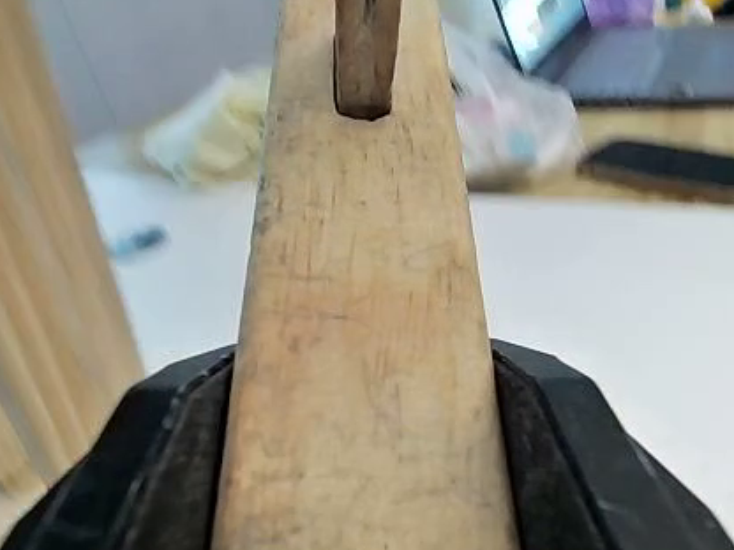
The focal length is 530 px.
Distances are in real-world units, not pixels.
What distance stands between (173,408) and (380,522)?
31 mm

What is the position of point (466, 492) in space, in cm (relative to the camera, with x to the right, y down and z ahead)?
(1.3, 2.9, 6.9)

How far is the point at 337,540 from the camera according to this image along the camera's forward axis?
2.53 inches

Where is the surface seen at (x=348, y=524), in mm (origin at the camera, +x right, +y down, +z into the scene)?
(-2, 32, 66)

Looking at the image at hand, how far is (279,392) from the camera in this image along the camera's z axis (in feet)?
0.255

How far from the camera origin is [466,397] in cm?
7.9

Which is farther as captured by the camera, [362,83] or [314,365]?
[362,83]

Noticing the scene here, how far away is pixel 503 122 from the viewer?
0.509m

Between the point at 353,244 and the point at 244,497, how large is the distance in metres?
0.049

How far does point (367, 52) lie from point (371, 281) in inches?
1.81

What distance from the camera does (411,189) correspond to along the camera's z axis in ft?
0.350

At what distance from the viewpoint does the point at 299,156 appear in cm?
11.0

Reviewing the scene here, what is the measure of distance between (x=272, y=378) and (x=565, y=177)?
458mm

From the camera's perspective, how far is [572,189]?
0.465 metres

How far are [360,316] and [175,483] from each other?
0.040 m

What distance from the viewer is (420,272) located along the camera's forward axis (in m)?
0.095

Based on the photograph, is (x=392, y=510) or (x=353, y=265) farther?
(x=353, y=265)

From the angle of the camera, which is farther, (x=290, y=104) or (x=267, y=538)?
(x=290, y=104)

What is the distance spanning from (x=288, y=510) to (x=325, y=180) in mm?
63

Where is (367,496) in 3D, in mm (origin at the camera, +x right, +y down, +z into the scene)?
(0, 29, 68)

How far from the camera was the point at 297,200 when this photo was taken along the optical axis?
0.339 feet
